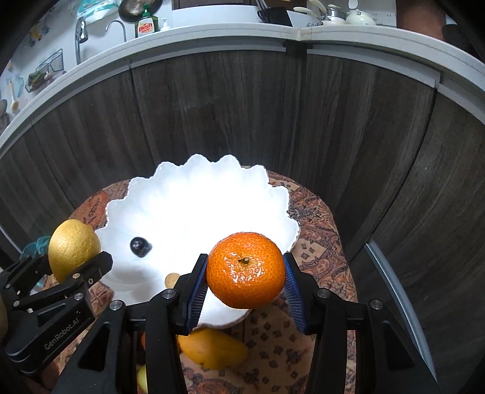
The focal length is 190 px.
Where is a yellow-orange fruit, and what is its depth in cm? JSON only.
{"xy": [209, 348], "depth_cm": 14.8}
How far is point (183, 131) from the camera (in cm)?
46.1
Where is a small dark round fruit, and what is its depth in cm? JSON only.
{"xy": [139, 246], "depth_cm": 23.9}
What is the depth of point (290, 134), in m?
0.55
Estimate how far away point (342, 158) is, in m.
0.36
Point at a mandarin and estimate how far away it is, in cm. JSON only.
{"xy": [246, 269], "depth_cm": 9.0}
